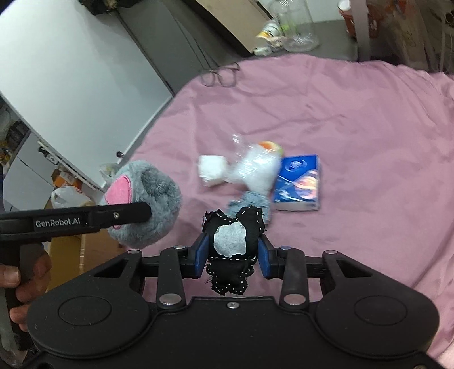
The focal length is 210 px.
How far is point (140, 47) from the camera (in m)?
1.21
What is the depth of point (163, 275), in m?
0.07
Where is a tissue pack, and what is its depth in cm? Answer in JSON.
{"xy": [297, 186], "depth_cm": 24.0}
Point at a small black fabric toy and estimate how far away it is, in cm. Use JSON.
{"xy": [234, 237], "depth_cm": 13.2}
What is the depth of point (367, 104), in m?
0.28
